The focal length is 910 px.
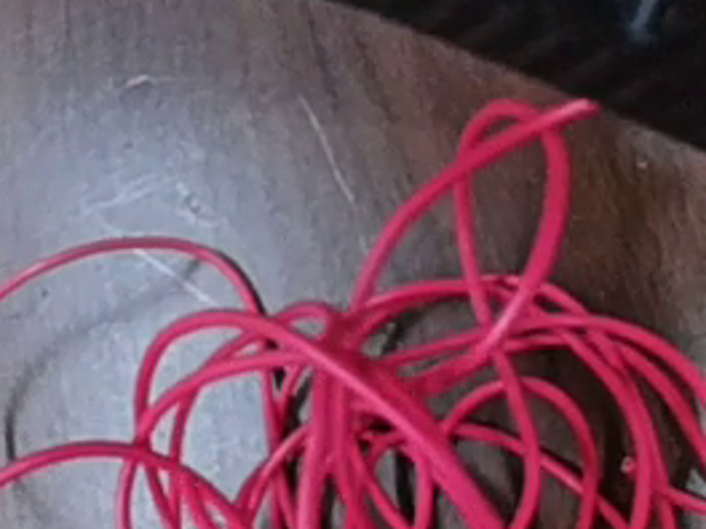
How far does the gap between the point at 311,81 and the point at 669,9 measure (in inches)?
3.69

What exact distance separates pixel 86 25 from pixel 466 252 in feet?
0.286

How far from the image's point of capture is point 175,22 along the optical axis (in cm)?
15.6

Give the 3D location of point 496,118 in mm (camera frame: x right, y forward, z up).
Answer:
(21, 131, 21)

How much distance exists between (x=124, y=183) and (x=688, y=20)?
0.115m

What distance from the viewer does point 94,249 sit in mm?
150

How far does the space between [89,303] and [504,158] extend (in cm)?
7.3

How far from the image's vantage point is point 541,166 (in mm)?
131

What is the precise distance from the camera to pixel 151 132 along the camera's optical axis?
0.502ft

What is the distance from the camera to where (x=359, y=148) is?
5.53 inches

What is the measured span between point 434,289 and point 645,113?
66 millimetres

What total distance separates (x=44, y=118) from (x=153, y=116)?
0.079 ft

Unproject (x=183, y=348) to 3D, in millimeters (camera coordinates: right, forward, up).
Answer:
(-27, 144, -14)

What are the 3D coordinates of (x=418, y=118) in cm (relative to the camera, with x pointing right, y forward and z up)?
(1.0, 13.8, 2.2)

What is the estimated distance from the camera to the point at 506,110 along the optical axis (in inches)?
5.09

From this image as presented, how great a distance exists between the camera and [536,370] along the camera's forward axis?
0.126m

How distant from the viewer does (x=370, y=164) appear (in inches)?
5.49

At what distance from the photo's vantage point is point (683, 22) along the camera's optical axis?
0.184 feet
